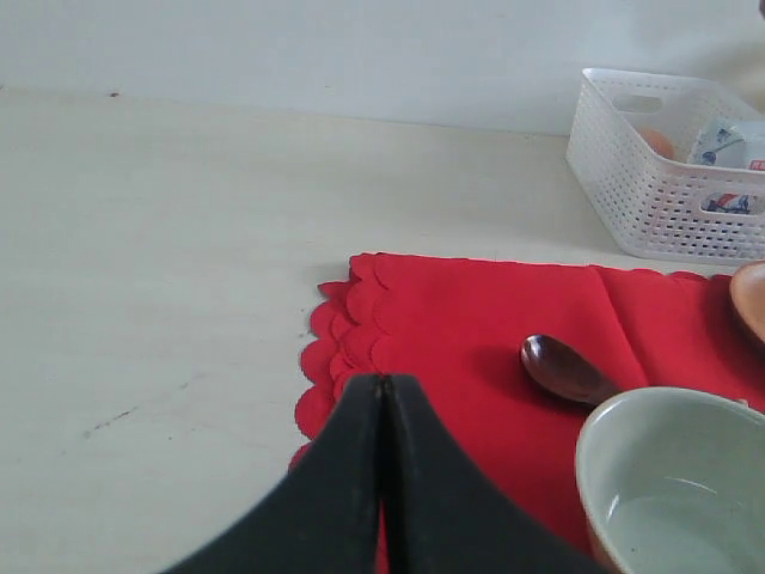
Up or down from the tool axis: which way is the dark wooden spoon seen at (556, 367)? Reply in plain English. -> Go down.
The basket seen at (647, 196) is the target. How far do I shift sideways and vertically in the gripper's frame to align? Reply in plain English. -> Move 20.5 cm to the right and 4.3 cm down.
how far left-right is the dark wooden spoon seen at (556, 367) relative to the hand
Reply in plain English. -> Approximately 10.4 cm to the right.
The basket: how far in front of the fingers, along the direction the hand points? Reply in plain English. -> Still 34.5 cm.
